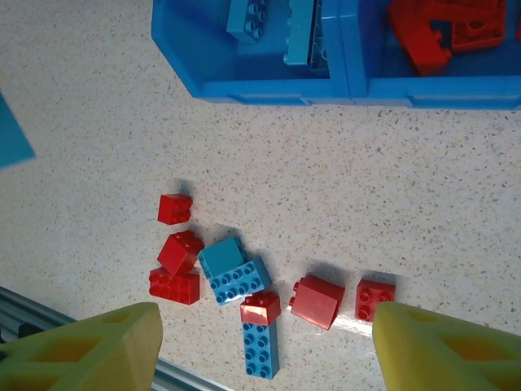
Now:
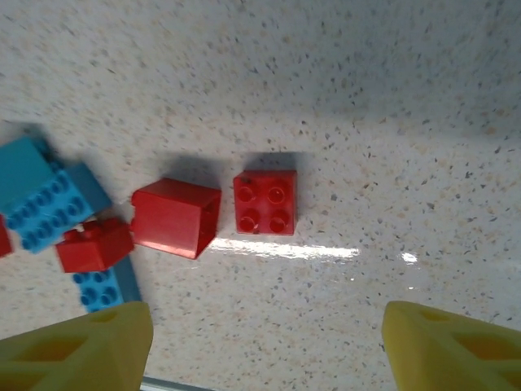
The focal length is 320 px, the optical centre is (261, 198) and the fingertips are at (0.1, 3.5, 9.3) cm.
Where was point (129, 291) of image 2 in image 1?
[273, 341]
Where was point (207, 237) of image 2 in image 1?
[334, 317]
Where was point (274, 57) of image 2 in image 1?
[389, 219]
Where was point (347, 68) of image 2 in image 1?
[433, 233]
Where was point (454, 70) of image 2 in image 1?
[502, 245]
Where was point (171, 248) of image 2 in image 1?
[314, 321]
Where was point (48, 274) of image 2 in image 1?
[217, 318]
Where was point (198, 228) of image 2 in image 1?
[333, 312]
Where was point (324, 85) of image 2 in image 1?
[418, 240]
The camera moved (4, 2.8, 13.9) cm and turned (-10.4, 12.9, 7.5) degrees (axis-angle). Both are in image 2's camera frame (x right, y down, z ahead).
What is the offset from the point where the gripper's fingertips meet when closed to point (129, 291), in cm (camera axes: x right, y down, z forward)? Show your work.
Match in image 1: (273, 341)
Lens distortion: small
Corrected for the turn = (273, 341) rotated by (10.4, -12.9, -7.5) degrees = (216, 279)
Disparity in x = 216 − 129 = 87 px
Pixels from centre = 216 − 261 = -45 px
Depth = (focal length × move right − pixels from centre × move ahead) ÷ disparity = (320 × 4 − (-45) × 13.9) ÷ 87 = (1280 − (-625.5)) ÷ 87 = 1905.5 ÷ 87 = 21.9 cm
Right of the camera = (x − centre x) × depth ÷ focal length = (129 − 261) × 21.9 ÷ 320 = -9.0 cm
Down from the camera = (y − centre y) × depth ÷ focal length = (291 − 198) × 21.9 ÷ 320 = 6.4 cm
From the fingertips = (right, down, depth) − fingertips = (-9.0, 6.4, 21.9) − (0.1, 3.5, 9.3) = (-9.1, 2.9, 12.6) cm
Would closing now pinch that exact spot? no
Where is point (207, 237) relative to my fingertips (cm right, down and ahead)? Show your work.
Match in image 1: (334, 317)
Lens distortion: small
Corrected for the turn = (334, 317) rotated by (10.4, -12.9, -7.5) degrees = (269, 247)
Disparity in x = 269 − 207 = 62 px
Pixels from centre = 269 − 261 = 8 px
Depth = (focal length × move right − pixels from centre × move ahead) ÷ disparity = (320 × 4 − 8 × 13.9) ÷ 62 = (1280 − 111.2) ÷ 62 = 1168.8 ÷ 62 = 18.9 cm
Right of the camera = (x − centre x) × depth ÷ focal length = (207 − 261) × 18.9 ÷ 320 = -3.2 cm
Down from the camera = (y − centre y) × depth ÷ focal length = (237 − 198) × 18.9 ÷ 320 = 2.3 cm
From the fingertips = (right, down, depth) − fingertips = (-3.2, 2.3, 18.9) − (0.1, 3.5, 9.3) = (-3.3, -1.2, 9.6) cm
Would closing now pinch that exact spot? no
